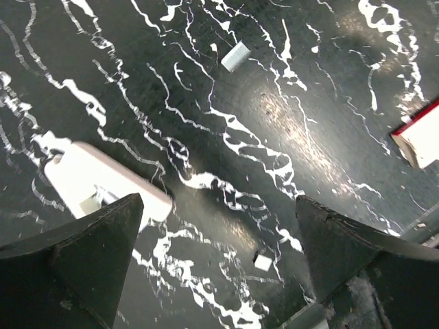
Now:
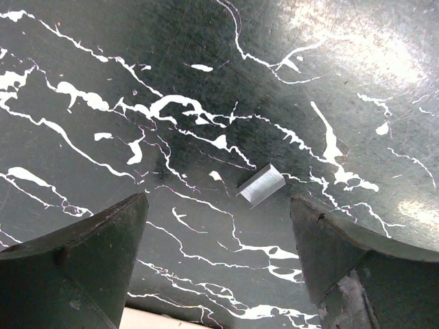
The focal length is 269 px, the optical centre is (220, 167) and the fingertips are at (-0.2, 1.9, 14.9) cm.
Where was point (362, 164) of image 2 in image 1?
[300, 68]
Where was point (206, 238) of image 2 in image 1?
[189, 95]
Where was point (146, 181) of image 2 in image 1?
[167, 36]
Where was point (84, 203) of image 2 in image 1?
[112, 38]
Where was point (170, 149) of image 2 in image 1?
[193, 19]
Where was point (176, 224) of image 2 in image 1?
[172, 77]
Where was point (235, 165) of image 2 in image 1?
[228, 44]
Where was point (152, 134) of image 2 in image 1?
[186, 5]
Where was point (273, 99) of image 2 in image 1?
[263, 10]
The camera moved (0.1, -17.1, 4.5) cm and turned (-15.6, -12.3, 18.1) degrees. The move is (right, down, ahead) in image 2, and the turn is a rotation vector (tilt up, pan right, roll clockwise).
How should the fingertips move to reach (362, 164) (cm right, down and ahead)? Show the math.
In image 1: (300, 68)
Lens distortion: small
Without the rotation = (300, 68) rotated by (15.6, 12.3, -18.1) degrees = (329, -79)
Shift in y = -79 - 164 = -243 px
Pixels from centre = -79 - 167 = -246 px
Depth = (focal length × move down - pixels from centre × move ahead) / shift = (269 × (-17.1) - (-246) × 4.5) / (-243) = (-4599.9 - (-1107)) / (-243) = -3492.9 / (-243) = 14.4 cm
Right of the camera = (x - centre x) × depth / focal length = (362 - 220) × 14.4 / 269 = 7.6 cm
Down from the camera = (y - centre y) × depth / focal length = (164 - 167) × 14.4 / 269 = -0.2 cm
From the fingertips = (right, down, depth) - fingertips = (7.6, -0.2, 14.4) - (-0.2, 1.9, 14.9) = (7.8, -2.1, -0.5) cm
Would closing now pinch that exact spot? no
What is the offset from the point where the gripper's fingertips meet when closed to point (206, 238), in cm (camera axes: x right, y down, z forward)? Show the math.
In image 1: (189, 95)
Lens distortion: small
Without the rotation = (189, 95) rotated by (15.6, 12.3, -18.1) degrees = (211, 16)
Shift in y = 16 - 238 = -222 px
Pixels from centre = 16 - 167 = -151 px
Depth = (focal length × move down - pixels from centre × move ahead) / shift = (269 × (-17.1) - (-151) × 4.5) / (-222) = (-4599.9 - (-679.5)) / (-222) = -3920.4 / (-222) = 17.7 cm
Right of the camera = (x - centre x) × depth / focal length = (206 - 220) × 17.7 / 269 = -0.9 cm
Down from the camera = (y - centre y) × depth / focal length = (238 - 167) × 17.7 / 269 = 4.7 cm
From the fingertips = (right, down, depth) - fingertips = (-0.9, 4.7, 17.7) - (-0.2, 1.9, 14.9) = (-0.7, 2.8, 2.8) cm
Would closing now pinch that exact spot? no
